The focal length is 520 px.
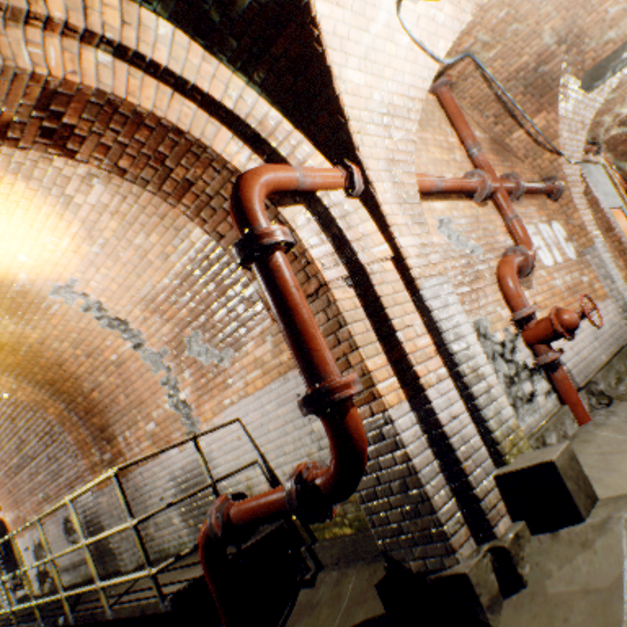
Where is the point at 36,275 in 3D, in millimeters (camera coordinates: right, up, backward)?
(-3050, 437, -6105)

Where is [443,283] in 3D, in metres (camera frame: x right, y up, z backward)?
(1.10, 0.26, -4.27)

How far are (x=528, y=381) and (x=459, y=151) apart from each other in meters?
3.01

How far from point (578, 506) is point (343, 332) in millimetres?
1967

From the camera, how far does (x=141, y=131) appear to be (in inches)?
139

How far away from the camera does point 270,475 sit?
5777mm

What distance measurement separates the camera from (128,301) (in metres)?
6.24

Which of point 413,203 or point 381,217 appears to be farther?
point 413,203

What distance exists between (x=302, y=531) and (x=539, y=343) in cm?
314

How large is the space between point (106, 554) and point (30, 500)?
3.07 metres

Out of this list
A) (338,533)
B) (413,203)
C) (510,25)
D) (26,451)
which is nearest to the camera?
(413,203)

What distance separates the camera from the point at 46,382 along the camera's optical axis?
8.23 meters

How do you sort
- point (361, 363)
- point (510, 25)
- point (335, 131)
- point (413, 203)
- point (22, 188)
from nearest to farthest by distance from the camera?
1. point (361, 363)
2. point (335, 131)
3. point (413, 203)
4. point (22, 188)
5. point (510, 25)

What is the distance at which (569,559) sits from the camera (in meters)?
3.20

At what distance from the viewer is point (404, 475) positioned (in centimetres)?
360

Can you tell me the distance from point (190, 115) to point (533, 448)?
145 inches

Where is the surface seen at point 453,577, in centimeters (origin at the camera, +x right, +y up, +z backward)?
(91, -169, -332)

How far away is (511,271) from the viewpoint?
5280 millimetres

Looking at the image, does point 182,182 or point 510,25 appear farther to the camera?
point 510,25

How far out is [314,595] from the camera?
4990 mm

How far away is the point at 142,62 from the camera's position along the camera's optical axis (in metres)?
3.41

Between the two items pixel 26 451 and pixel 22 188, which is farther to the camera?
pixel 26 451

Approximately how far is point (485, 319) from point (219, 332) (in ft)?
9.21
